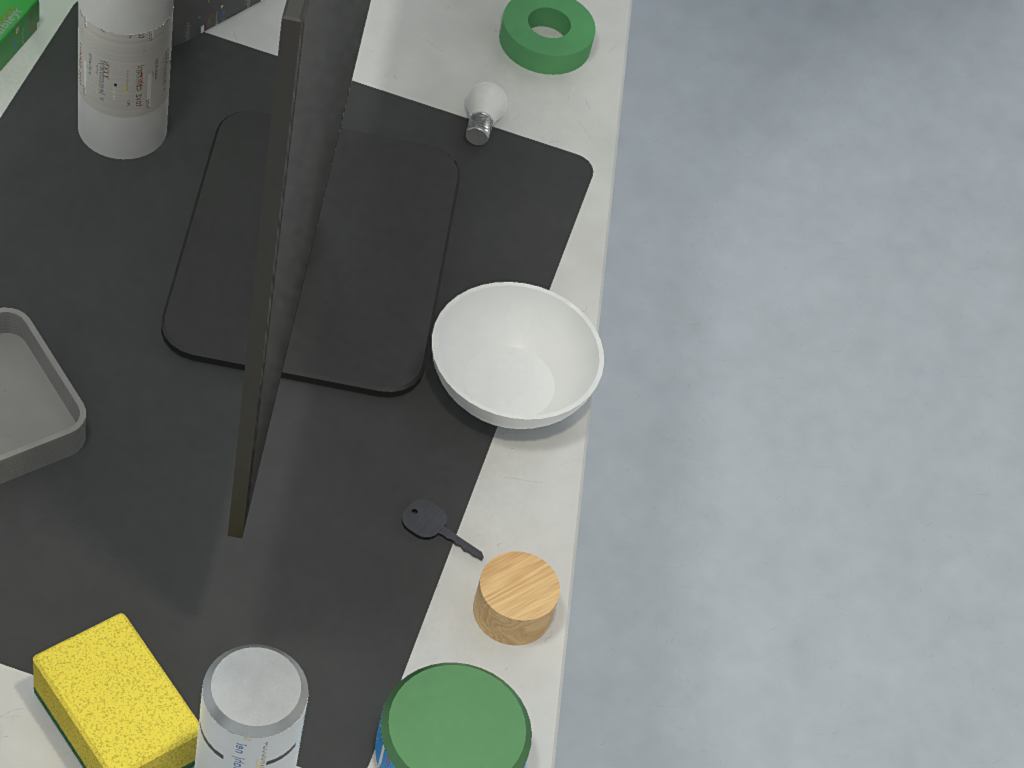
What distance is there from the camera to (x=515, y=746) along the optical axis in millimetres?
1206

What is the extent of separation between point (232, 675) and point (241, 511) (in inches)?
3.84

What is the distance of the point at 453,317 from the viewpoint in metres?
1.396

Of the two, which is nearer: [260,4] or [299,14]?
[299,14]

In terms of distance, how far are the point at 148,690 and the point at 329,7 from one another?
397mm

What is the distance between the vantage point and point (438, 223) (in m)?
1.467

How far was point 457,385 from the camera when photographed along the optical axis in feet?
4.550

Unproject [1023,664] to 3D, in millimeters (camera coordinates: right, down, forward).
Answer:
(504, 277, 2149)

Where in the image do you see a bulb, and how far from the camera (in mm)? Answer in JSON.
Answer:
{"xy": [484, 111], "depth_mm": 1520}

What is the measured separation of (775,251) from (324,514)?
3.965ft

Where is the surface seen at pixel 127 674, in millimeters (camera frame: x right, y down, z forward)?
(-210, 159, 1191)

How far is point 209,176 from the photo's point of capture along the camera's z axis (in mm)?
1460

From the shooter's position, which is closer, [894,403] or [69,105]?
[69,105]

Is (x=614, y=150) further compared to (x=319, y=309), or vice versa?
(x=614, y=150)

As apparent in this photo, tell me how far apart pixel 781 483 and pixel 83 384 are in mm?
1044

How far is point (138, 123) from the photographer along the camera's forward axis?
1447mm

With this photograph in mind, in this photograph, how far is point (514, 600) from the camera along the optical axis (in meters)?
1.273

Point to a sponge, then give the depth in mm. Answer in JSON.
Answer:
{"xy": [115, 700], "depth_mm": 1180}

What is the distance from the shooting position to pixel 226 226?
1.436 metres
